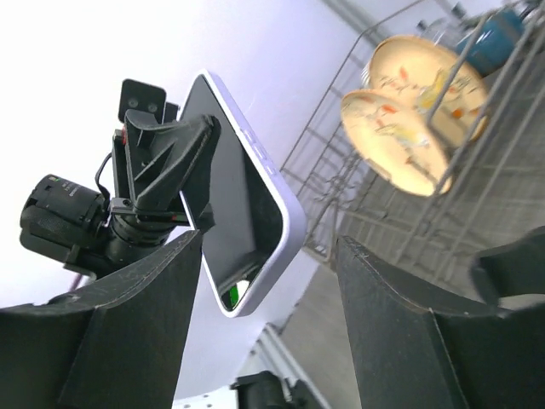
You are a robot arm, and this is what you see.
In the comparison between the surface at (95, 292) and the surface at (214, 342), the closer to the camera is the surface at (95, 292).
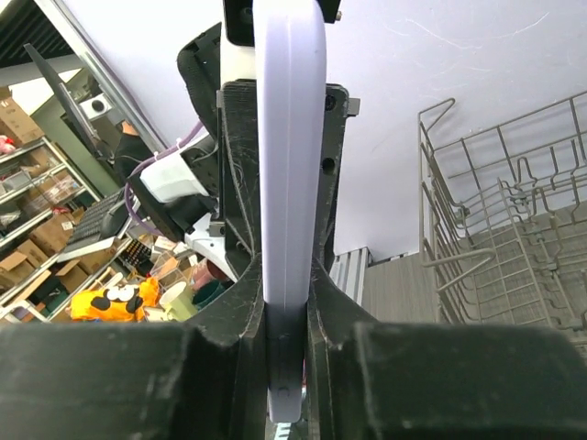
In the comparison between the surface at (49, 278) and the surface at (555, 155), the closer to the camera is the surface at (555, 155).
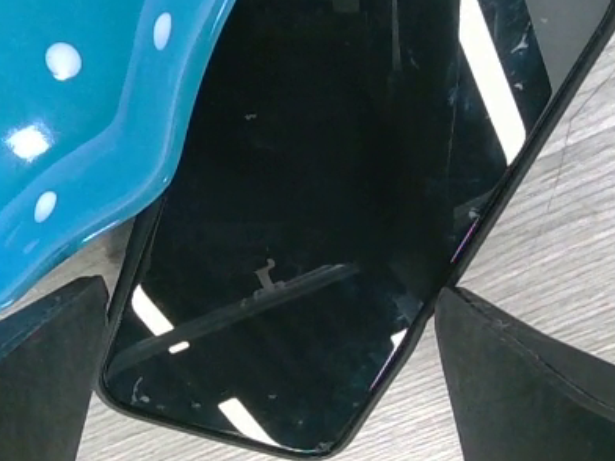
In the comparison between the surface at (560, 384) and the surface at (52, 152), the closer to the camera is the surface at (560, 384).
